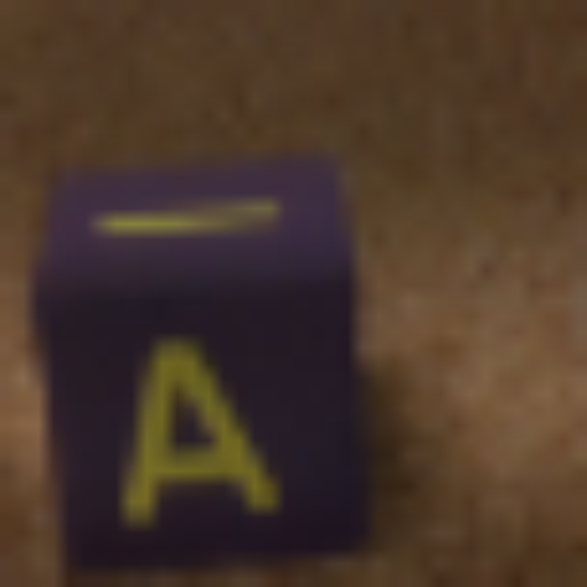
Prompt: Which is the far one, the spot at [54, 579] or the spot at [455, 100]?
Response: spot at [455, 100]

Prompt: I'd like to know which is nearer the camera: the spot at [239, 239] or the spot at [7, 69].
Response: spot at [239, 239]

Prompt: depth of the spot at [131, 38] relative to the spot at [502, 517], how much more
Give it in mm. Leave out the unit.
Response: 158

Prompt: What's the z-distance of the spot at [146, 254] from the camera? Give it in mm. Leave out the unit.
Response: 170

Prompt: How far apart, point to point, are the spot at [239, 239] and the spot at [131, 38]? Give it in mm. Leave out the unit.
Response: 178

